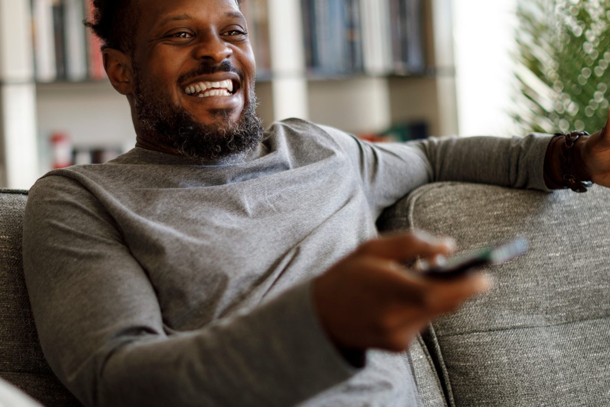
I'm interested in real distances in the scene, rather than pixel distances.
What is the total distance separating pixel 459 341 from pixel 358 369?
634 millimetres

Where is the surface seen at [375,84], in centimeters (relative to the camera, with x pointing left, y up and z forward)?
(-28, 47, 358)

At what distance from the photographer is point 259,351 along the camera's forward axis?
0.86 metres

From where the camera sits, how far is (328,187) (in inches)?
54.1

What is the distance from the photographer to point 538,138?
1560mm

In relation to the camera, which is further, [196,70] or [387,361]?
[196,70]

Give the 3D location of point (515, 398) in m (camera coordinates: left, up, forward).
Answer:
(-0.33, -0.31, 1.41)

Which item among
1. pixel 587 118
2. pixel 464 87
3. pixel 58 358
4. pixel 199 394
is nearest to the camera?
pixel 199 394

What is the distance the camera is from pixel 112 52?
156 centimetres

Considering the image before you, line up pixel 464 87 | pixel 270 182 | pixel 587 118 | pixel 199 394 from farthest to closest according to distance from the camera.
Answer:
pixel 464 87 → pixel 587 118 → pixel 270 182 → pixel 199 394

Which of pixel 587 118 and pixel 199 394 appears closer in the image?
pixel 199 394

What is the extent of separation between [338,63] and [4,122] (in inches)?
48.5

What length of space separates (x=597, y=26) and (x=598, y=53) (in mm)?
93

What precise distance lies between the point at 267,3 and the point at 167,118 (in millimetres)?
1802

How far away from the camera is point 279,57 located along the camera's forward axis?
10.2 feet

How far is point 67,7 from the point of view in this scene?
9.46ft

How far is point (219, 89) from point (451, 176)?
48cm

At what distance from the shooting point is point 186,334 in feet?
3.12

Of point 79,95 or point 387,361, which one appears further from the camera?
point 79,95

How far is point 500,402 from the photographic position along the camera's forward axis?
1410 mm

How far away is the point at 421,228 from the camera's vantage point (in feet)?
5.03

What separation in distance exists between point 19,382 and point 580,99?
2039 mm

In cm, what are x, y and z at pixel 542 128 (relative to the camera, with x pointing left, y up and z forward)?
(-75, 23, 287)
